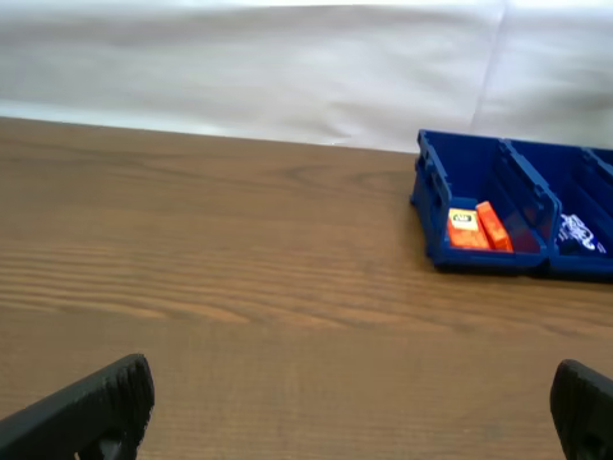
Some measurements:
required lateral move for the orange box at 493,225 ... right
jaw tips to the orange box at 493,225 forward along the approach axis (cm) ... 31.1
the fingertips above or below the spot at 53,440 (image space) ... above
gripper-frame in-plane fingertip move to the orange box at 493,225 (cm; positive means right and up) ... 14.2, -10.6
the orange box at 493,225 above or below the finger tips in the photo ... above
